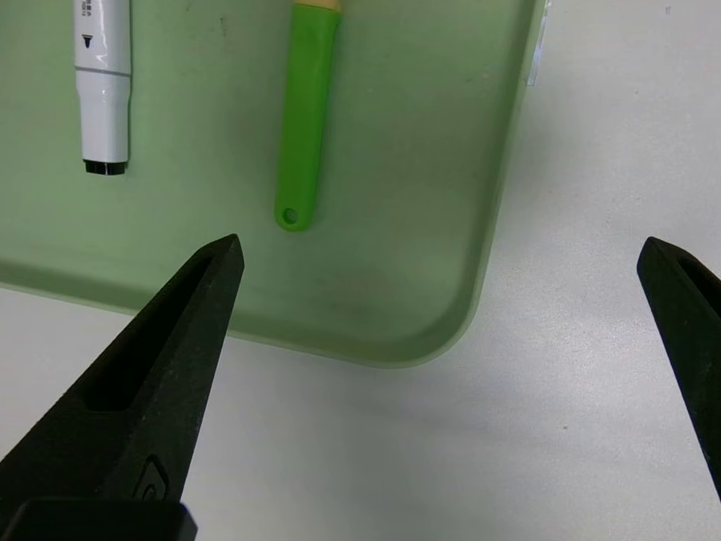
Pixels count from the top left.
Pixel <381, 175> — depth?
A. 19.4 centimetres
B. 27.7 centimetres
A. 19.4 centimetres
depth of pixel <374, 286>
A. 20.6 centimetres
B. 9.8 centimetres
A. 20.6 centimetres
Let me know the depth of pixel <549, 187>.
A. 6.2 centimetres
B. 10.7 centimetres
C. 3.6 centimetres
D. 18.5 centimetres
D. 18.5 centimetres
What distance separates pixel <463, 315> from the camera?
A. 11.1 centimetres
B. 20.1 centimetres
B. 20.1 centimetres
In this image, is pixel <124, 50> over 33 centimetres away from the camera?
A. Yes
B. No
B. No
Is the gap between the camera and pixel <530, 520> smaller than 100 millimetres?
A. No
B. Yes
A. No
